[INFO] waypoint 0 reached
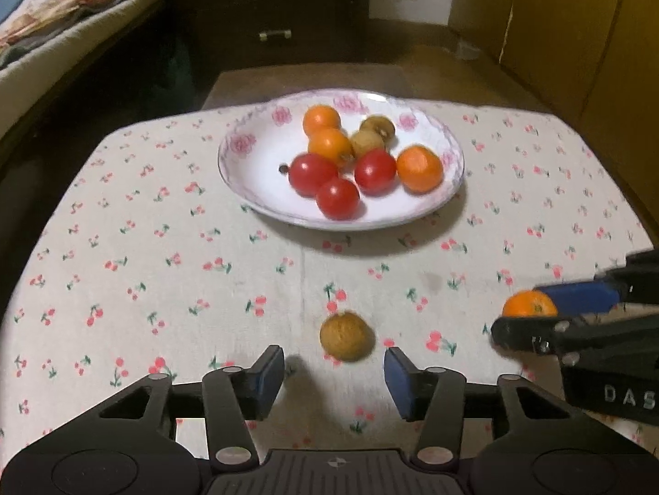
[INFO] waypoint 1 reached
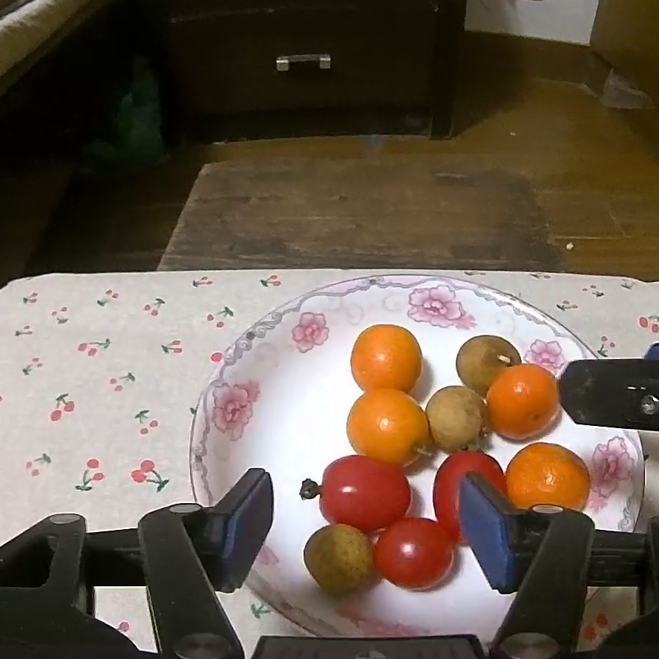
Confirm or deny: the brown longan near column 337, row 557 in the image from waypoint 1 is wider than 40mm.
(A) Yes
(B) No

B

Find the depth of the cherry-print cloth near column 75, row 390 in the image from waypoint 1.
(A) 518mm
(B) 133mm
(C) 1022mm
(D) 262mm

D

